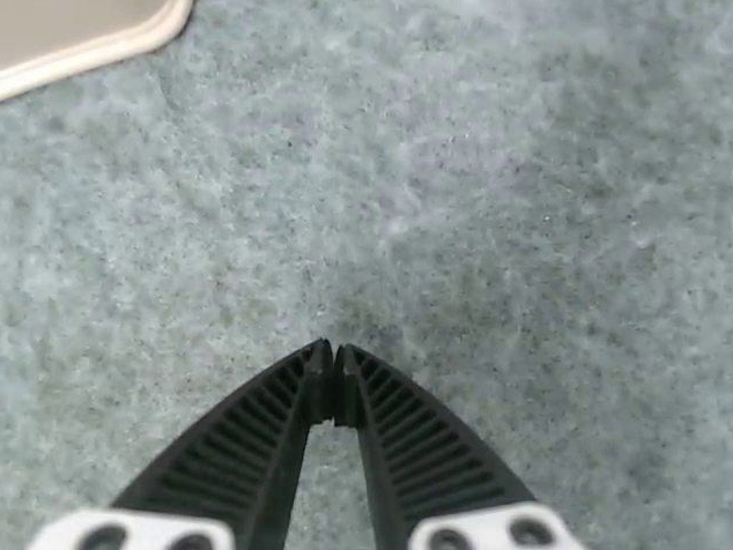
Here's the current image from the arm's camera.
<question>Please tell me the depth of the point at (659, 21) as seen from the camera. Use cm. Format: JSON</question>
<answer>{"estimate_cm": 14.4}</answer>
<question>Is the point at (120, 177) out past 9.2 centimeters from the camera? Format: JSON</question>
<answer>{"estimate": true}</answer>
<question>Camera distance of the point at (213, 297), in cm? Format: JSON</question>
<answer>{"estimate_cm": 14.5}</answer>
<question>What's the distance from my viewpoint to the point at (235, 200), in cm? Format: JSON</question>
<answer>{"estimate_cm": 14.7}</answer>
